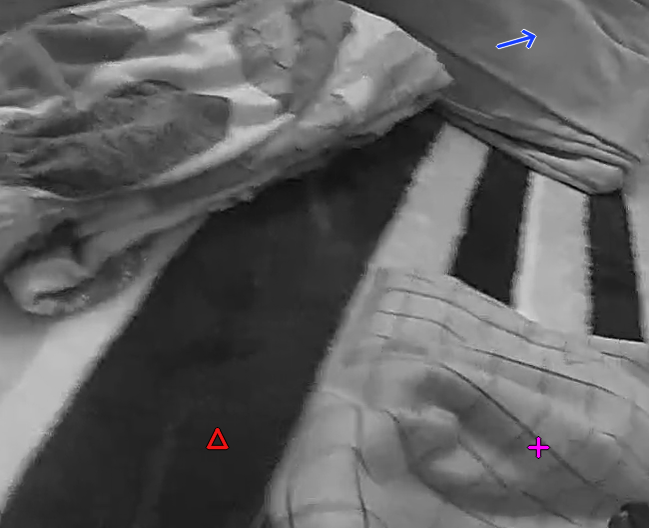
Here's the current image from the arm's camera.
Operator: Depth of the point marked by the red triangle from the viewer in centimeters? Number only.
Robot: 19.1
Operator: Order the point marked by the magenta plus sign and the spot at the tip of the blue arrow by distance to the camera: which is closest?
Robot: point marked by the magenta plus sign
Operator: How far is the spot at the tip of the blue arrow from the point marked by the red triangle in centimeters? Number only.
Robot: 30.9
